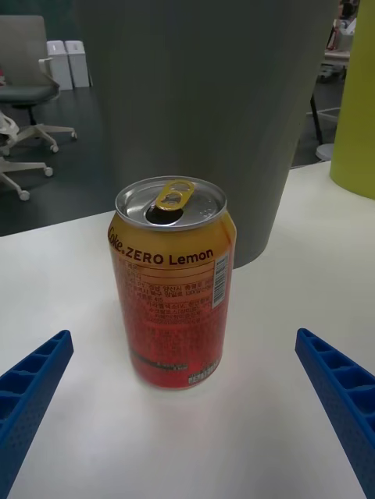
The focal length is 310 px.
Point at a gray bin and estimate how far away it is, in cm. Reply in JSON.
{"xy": [236, 97], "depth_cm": 19.7}
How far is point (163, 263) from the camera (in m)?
0.14
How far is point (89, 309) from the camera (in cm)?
26.0
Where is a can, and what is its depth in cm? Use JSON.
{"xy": [172, 257], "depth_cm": 13.6}
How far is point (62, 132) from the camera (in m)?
3.11
